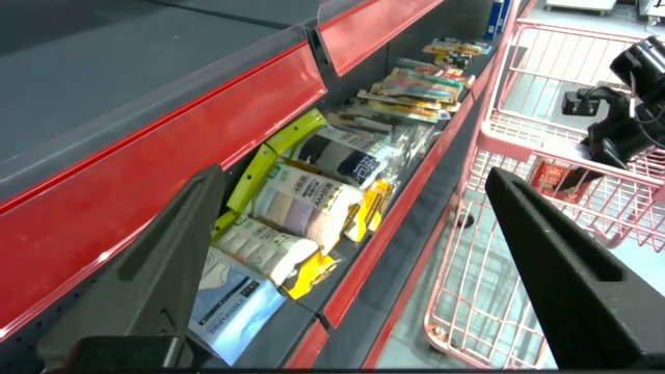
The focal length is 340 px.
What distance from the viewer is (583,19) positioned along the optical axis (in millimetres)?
3476

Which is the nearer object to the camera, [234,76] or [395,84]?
[234,76]

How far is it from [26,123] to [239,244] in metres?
0.457

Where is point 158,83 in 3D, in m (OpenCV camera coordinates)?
(-0.089, -0.056, 0.175)

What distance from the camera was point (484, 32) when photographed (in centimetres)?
143.8

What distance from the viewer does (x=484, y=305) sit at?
43.15 inches

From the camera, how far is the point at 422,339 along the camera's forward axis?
3.306 ft

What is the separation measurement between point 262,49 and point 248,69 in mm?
17

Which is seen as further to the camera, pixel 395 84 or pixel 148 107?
pixel 395 84

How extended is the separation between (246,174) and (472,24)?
4.199 feet

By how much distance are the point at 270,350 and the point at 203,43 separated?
433 millimetres

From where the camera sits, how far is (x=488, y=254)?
1236 millimetres

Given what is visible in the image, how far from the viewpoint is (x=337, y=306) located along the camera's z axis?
565 mm

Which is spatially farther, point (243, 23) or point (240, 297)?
point (240, 297)

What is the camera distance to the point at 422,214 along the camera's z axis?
48.40 inches

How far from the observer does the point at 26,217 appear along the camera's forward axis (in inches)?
5.23

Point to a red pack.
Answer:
(557, 178)

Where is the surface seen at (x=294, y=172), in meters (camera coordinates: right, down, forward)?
(-0.072, -0.039, 0.675)
